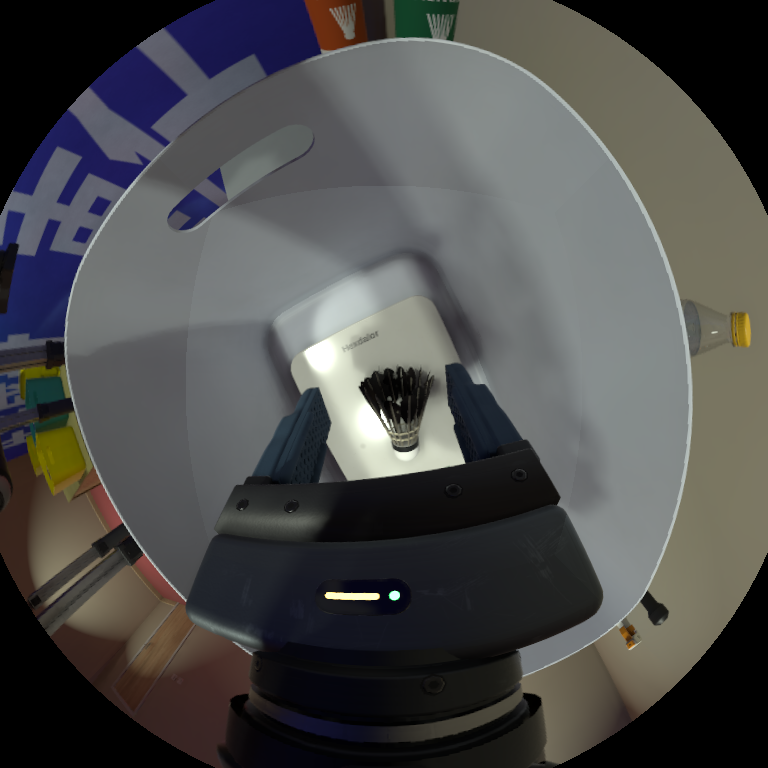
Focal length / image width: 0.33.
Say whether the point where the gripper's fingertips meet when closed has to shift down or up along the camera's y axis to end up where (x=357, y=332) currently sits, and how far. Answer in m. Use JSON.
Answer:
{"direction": "up", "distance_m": 0.060}

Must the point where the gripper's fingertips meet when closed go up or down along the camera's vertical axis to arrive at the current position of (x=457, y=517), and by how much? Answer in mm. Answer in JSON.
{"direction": "down", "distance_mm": 23}

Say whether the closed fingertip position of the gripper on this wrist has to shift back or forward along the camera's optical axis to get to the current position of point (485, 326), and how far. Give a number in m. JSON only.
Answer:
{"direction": "forward", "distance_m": 0.060}

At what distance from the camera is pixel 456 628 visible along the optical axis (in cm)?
2.7

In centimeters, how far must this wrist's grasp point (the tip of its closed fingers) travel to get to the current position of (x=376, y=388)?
9.2

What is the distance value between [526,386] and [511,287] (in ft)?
0.275

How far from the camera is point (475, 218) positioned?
0.443 feet

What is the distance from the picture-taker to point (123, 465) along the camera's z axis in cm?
7.9

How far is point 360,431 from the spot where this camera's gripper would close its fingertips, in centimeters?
12.5

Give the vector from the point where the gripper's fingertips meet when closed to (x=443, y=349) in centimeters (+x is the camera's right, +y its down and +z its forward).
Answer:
(6.0, -4.2, 9.7)

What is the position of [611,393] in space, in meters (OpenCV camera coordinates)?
(0.112, 0.005, 0.088)

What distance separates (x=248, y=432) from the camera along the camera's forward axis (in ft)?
0.649

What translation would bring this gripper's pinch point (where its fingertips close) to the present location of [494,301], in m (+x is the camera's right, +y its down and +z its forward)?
(0.084, -0.070, 0.021)

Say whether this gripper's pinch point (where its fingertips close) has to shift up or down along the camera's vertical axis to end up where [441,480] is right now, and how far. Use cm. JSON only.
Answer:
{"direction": "down", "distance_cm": 1.8}

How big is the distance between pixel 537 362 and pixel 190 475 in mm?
246

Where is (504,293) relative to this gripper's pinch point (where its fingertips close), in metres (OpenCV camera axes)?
(0.083, -0.070, 0.001)

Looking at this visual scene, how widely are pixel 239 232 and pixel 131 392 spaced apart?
120mm

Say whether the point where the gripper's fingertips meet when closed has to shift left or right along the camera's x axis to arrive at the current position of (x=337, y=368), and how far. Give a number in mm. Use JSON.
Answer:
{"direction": "left", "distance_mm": 49}

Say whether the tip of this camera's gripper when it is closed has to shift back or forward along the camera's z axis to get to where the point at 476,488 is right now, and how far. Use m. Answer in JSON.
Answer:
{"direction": "back", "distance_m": 0.098}

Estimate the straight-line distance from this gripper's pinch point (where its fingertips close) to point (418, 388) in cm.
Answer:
5.3
